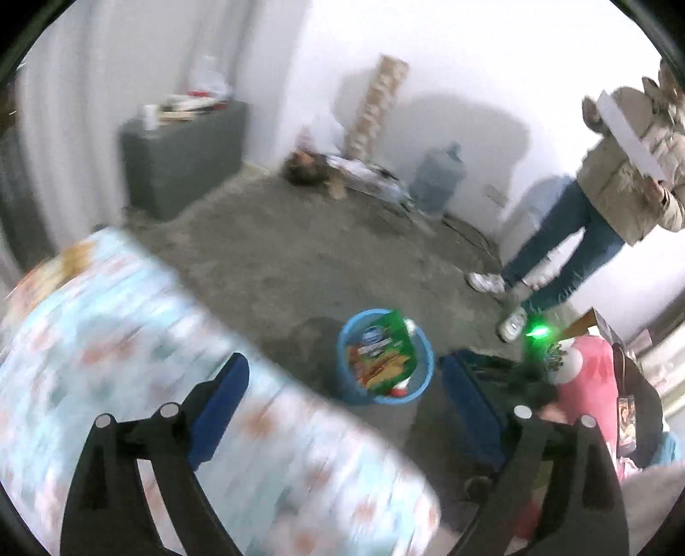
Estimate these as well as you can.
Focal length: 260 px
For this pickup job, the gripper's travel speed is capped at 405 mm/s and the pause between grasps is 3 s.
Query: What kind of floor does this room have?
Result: Bare grey concrete
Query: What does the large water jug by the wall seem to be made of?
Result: It seems to be made of clear, bluish plastic.
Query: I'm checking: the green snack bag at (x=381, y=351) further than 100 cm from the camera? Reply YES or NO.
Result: NO
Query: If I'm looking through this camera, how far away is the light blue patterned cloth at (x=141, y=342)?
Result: 21.8 cm
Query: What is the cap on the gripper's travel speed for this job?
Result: The gripper's travel speed is capped at 405 mm/s.
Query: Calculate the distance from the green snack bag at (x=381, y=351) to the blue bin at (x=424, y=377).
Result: 12.6 cm
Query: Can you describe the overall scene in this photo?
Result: A wide-angle view looks down into a plain room with white walls, where a bed with a floral cover fills the lower left and a blue container holding a green packet sits on the floor. A person in a tan jacket and jeans stands on the right holding a flat pale sheet or board, and various items are gathered along the far wall. The dark jaws of a gripper reach in from the bottom edge.
